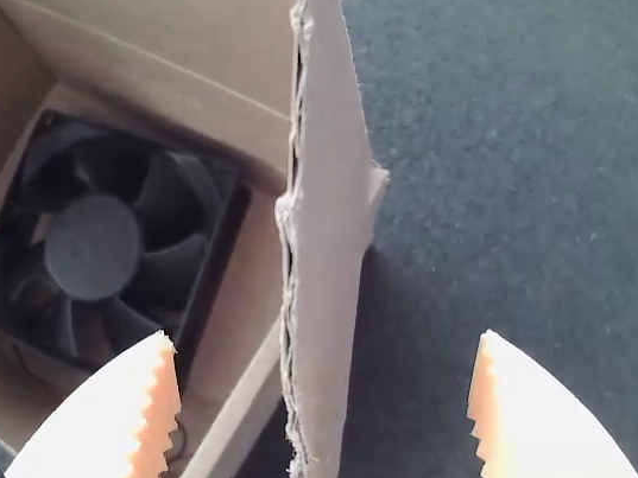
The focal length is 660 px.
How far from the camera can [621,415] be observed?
239mm

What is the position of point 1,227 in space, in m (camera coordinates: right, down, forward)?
(-0.128, -0.005, 0.236)

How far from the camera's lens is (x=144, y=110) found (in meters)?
0.256

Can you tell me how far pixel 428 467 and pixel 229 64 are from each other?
16.7 cm

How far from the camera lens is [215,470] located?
0.550ft

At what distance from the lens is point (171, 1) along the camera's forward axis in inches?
6.00

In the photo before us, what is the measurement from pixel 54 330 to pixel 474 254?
17.0cm

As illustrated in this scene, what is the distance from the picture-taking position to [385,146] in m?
0.272

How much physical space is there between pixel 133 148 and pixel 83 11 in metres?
0.071

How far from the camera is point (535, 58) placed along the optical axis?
28.1cm

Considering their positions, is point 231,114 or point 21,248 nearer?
point 231,114

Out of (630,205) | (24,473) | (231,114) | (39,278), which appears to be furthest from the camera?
(630,205)

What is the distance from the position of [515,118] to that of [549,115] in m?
0.017

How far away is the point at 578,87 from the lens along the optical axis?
0.908ft

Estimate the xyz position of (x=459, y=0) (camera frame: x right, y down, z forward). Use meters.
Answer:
(0.067, -0.115, 0.290)

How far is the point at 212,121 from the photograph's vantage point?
0.228 metres

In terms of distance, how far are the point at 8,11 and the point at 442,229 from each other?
0.198m

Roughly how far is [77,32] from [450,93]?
160mm

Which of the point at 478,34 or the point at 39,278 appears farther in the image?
the point at 478,34

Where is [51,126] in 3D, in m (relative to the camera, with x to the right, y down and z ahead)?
(-0.108, -0.046, 0.242)

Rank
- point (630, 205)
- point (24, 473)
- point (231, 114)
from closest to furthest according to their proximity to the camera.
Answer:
point (24, 473) < point (231, 114) < point (630, 205)

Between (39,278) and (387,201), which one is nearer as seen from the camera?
(39,278)

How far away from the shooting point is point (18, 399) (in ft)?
0.690
